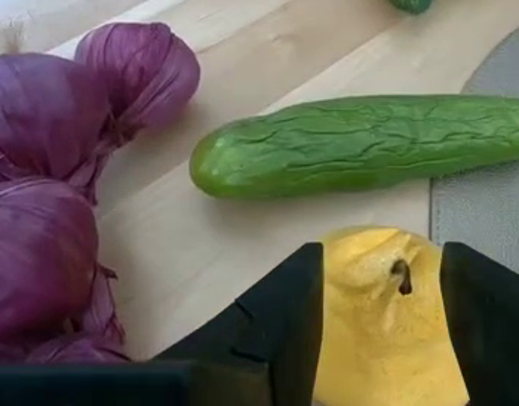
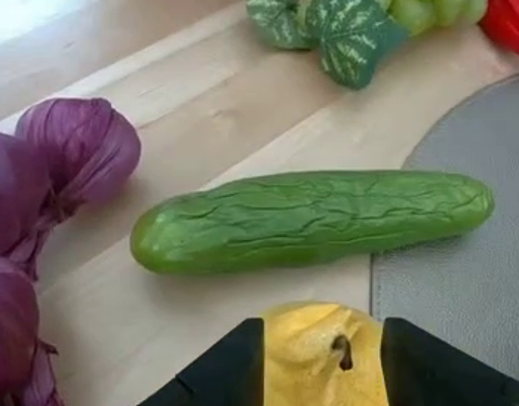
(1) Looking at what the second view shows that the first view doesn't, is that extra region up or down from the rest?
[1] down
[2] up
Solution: [2]
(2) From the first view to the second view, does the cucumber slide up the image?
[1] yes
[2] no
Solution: [2]
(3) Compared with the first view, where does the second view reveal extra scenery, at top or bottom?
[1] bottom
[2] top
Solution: [2]
